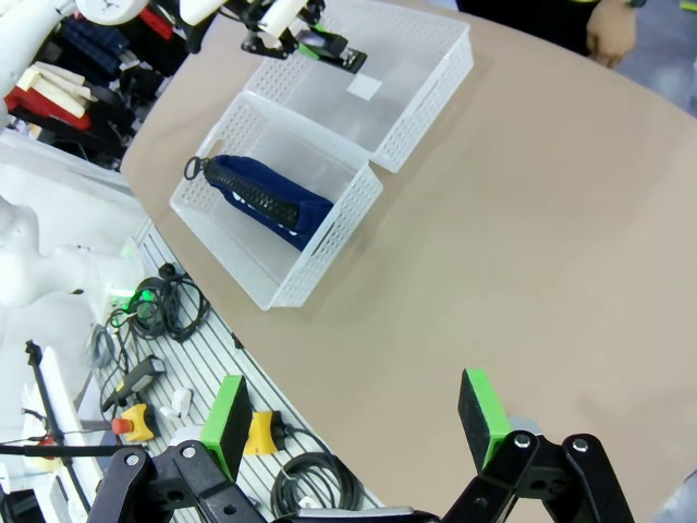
camera depth of the spot at (169, 342) (mm): 838
the spot at (138, 478) compared to the spot at (297, 148), nearer: spot at (138, 478)
the spot at (623, 293) range from camera (mm): 338
depth separation the spot at (657, 363) to the spot at (95, 165) (mm): 1705
the spot at (99, 363) depth estimate (mm): 954
the spot at (657, 363) / the spot at (623, 293) distance (mm): 83
